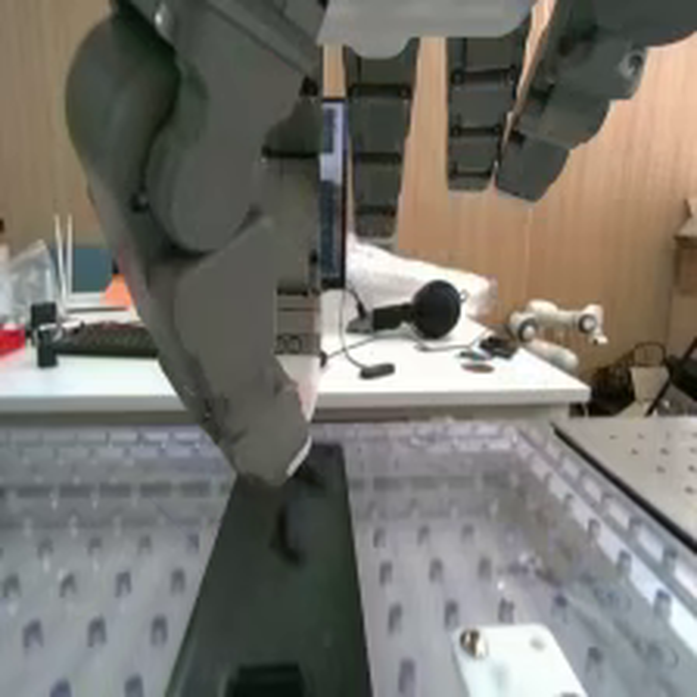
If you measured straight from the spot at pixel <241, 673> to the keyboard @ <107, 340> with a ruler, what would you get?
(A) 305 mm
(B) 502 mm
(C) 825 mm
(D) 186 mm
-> (C)
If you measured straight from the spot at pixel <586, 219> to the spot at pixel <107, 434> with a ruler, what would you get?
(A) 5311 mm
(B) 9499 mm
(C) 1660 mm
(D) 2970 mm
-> (D)
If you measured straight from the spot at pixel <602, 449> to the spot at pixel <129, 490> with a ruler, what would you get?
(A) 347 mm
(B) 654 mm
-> (A)
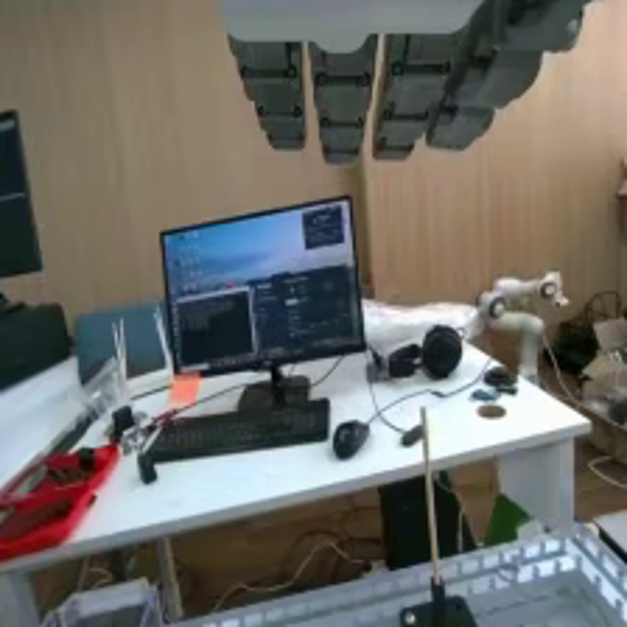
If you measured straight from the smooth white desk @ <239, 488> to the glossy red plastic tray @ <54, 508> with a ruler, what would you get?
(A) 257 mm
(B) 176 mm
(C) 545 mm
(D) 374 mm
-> (D)
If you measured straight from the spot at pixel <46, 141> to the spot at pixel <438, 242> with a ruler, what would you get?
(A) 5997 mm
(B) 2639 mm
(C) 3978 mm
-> (B)
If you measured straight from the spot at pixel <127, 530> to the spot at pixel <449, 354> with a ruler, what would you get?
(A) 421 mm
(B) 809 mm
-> (B)
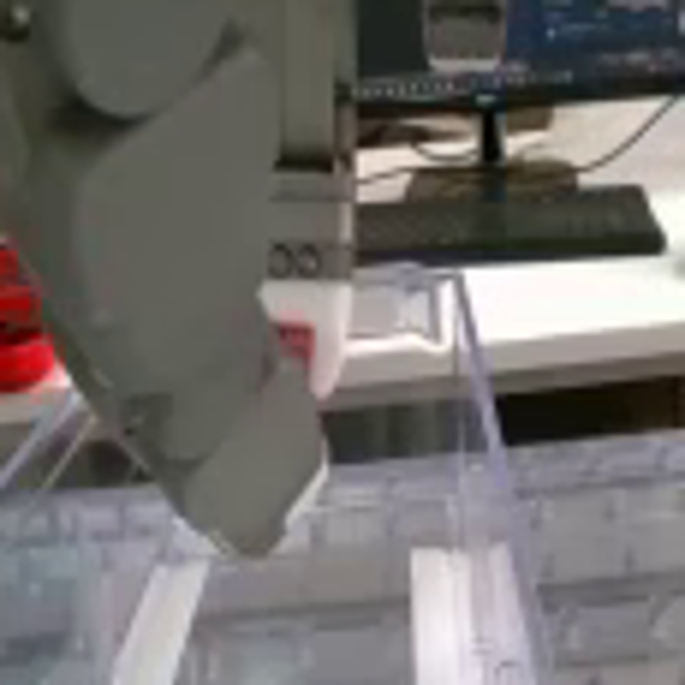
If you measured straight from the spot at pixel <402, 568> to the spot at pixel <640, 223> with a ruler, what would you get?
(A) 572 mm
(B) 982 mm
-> (A)
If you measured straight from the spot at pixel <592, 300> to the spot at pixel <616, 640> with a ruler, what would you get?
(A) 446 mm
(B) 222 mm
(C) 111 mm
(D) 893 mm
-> (A)
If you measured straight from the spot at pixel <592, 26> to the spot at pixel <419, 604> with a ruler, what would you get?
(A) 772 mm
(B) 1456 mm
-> (A)
